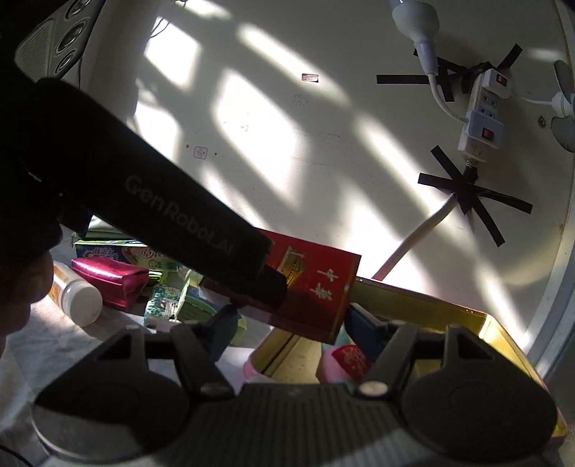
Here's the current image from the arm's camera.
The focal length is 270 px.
<question>what depth is the spot at (219,115) at
I need it in cm. Number only.</question>
<answer>47.2</answer>
<question>what depth is the spot at (415,97) at
I need it in cm. Number only.</question>
<answer>36.6</answer>
<question>what depth is the spot at (276,340) at
I need it in cm. Number only.</question>
<answer>23.8</answer>
<question>what depth is the spot at (415,343) at
I need it in cm. Number only.</question>
<answer>8.1</answer>
<question>what depth is the spot at (356,322) at
I need it in cm. Number only.</question>
<answer>12.1</answer>
<question>what depth is the spot at (364,135) at
I need it in cm. Number only.</question>
<answer>40.7</answer>
